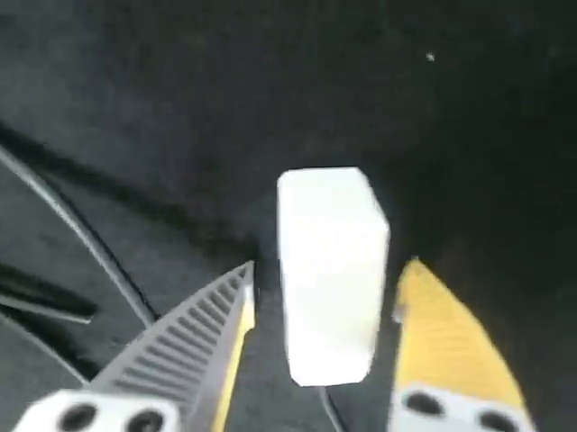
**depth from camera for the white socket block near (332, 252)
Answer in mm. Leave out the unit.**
92

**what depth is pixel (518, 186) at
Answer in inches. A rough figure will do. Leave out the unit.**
4

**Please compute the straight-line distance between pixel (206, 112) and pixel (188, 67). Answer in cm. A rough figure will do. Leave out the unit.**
1

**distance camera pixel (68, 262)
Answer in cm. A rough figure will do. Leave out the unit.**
12

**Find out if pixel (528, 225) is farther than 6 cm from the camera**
Yes.

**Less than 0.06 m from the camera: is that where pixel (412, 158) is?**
No.

